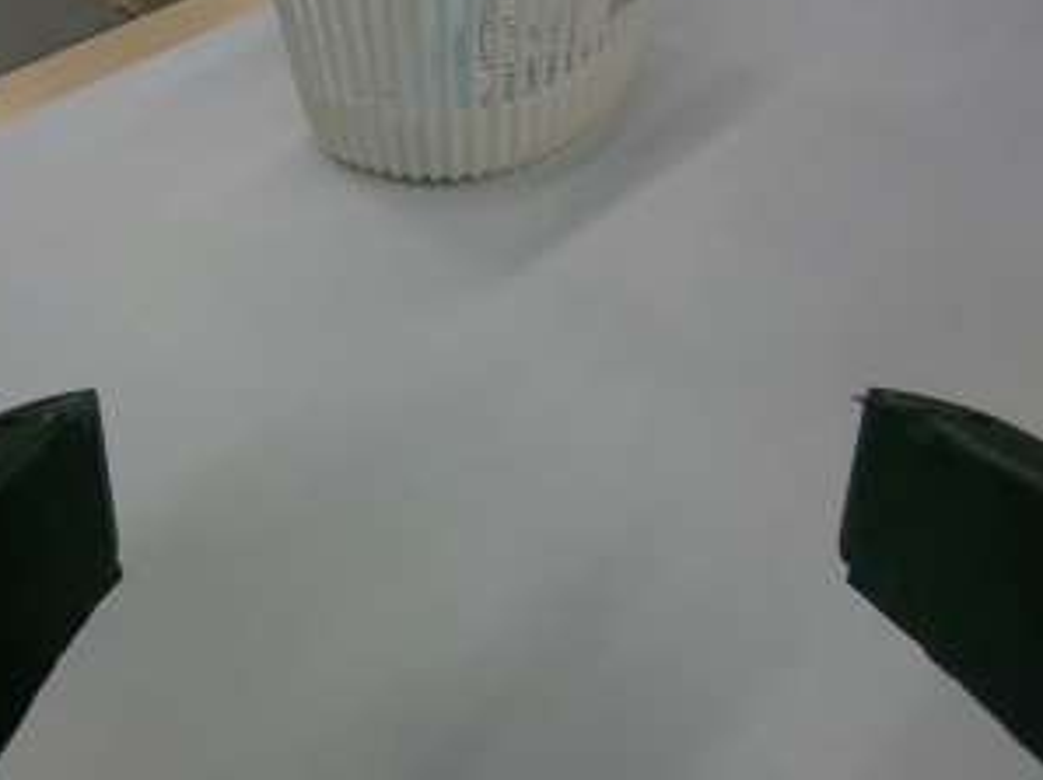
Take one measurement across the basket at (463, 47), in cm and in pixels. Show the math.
Physical size ≈ 13.1 cm
Edges: (288, 61), (638, 61)
Apparent size = 638 − 288 = 350 px
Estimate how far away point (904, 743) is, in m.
0.15
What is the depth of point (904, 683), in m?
0.16
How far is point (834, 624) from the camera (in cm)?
16.8
